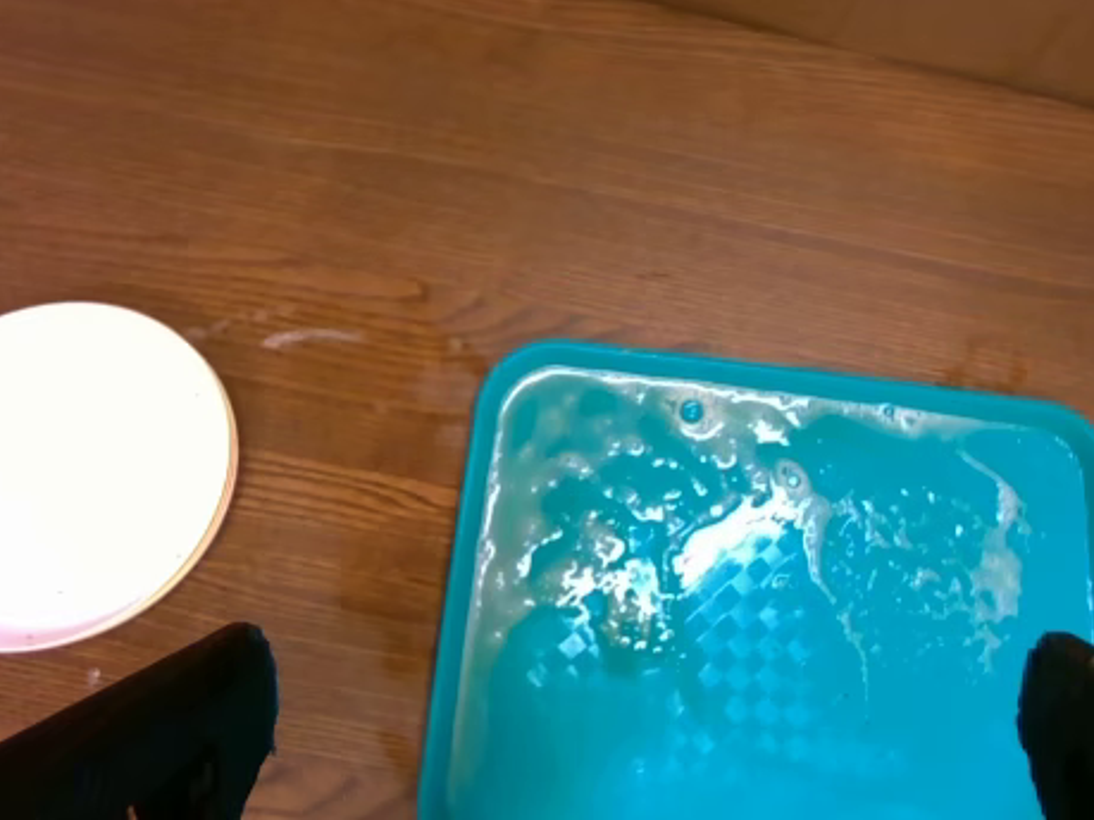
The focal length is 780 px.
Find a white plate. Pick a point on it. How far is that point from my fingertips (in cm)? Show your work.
Where the fingertips would meet: pixel (641, 667), depth: about 9.5 cm
White plate: pixel (60, 437), depth: about 43.0 cm
Forward = object depth - fingertip depth = 43.0 - 9.5 = 33.5 cm
Right of the fingertips: about -32.9 cm
Down from the fingertips: about -0.9 cm
Total distance = sqrt(forward^2 + right^2 + down^2) = sqrt(33.5^2 + (-32.9)^2 + (-0.9)^2) = 47.0 cm
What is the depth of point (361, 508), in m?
0.447
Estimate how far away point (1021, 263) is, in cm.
55.4
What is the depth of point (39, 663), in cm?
40.4
